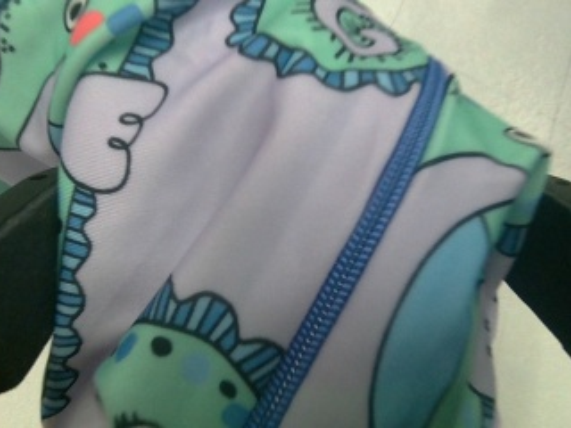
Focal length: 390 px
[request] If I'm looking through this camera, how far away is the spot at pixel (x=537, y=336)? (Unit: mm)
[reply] Maybe 156 mm.
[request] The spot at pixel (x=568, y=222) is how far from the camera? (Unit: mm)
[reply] Around 73 mm.
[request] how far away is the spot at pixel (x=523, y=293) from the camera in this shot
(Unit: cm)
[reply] 8.5 cm from the camera.
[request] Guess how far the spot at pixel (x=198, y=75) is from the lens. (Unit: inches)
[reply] About 2.6 in from the camera.
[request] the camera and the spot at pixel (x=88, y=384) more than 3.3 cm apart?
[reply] Yes
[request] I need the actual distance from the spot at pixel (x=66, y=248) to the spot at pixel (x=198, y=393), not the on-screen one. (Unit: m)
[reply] My estimate is 0.034 m.
